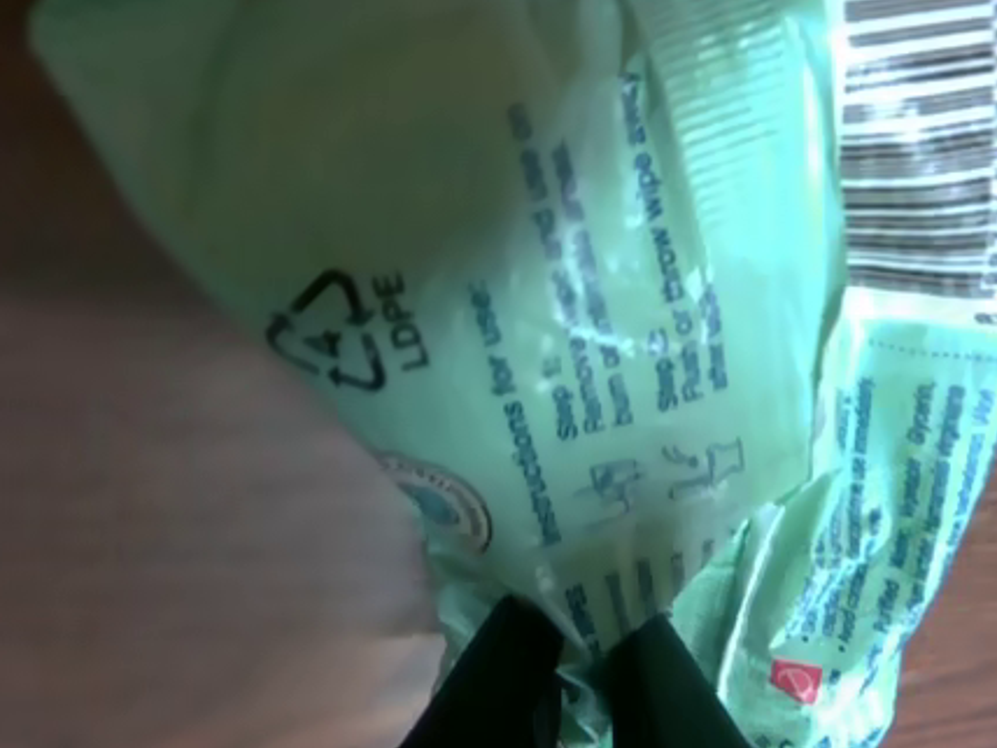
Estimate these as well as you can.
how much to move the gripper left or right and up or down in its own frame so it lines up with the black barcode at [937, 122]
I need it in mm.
Right 42 mm, up 60 mm
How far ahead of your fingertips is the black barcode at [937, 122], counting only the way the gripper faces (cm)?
1.5 cm
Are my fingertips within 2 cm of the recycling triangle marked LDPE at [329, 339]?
No
